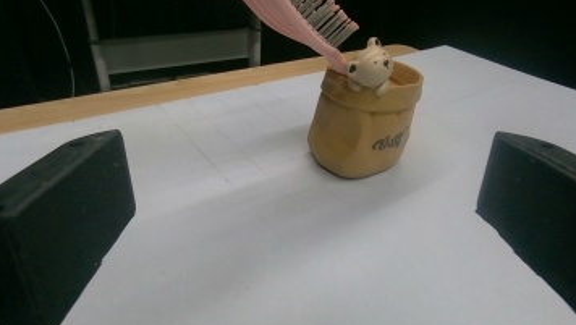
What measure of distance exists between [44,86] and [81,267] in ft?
5.598

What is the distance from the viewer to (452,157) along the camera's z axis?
1.065 feet

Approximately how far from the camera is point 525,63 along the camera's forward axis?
1.134 meters

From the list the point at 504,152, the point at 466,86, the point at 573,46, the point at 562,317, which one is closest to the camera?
the point at 504,152

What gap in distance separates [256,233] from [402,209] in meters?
0.110

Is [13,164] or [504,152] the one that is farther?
[13,164]

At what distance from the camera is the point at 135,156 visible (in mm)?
288

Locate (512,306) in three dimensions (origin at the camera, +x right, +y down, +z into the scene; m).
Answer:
(0.126, 0.081, 0.196)

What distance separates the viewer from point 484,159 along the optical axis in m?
0.327

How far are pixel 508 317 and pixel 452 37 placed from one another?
1.393 meters

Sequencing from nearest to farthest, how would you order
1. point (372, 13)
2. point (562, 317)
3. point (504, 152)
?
point (504, 152)
point (562, 317)
point (372, 13)

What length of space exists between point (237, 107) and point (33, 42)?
54.73 inches

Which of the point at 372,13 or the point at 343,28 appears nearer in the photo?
the point at 343,28

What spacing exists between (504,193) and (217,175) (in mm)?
218

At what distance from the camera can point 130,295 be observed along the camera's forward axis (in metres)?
0.183

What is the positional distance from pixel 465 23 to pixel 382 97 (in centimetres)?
129.7

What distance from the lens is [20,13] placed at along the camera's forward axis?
1.277 meters

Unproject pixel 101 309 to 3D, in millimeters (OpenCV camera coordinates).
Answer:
(-94, 74, 175)

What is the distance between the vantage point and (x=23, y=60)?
126.1cm

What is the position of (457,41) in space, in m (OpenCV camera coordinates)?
(0.646, -0.464, 1.339)

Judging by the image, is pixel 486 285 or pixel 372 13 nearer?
pixel 486 285

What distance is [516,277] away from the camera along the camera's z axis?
0.213 m

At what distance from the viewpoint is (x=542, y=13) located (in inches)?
42.02
